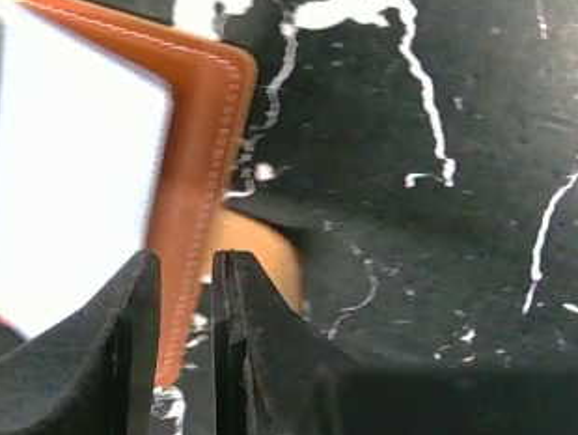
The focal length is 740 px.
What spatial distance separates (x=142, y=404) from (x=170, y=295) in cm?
9.5

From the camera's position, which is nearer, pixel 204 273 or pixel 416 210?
pixel 416 210

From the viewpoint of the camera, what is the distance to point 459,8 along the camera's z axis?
149 millimetres

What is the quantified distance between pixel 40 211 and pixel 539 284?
0.13 metres

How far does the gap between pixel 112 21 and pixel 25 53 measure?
24 millimetres

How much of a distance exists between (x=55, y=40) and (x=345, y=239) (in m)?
0.09

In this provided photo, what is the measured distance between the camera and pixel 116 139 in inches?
6.89

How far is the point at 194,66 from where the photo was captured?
6.47 inches

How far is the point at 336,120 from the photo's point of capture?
0.17 meters

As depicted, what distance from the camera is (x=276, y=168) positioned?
0.581ft

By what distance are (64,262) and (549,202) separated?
0.408 feet

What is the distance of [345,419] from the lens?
3.4 centimetres

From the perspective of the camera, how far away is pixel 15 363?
0.09m

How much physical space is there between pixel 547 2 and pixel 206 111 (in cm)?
7.6

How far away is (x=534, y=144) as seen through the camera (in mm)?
161

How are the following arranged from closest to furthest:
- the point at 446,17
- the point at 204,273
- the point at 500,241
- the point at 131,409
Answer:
the point at 131,409 → the point at 446,17 → the point at 500,241 → the point at 204,273

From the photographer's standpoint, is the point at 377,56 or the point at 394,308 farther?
the point at 394,308

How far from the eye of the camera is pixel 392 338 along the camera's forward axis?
19.7cm

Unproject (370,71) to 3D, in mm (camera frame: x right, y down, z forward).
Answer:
(17, -32, 160)

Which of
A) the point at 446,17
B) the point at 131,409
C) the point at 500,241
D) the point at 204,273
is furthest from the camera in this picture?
the point at 204,273

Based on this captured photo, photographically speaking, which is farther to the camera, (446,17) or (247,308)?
(446,17)

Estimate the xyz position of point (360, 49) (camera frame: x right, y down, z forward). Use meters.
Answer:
(0.015, -0.036, 0.158)

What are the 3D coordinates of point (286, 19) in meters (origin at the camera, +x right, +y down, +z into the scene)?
(-0.001, -0.043, 0.157)
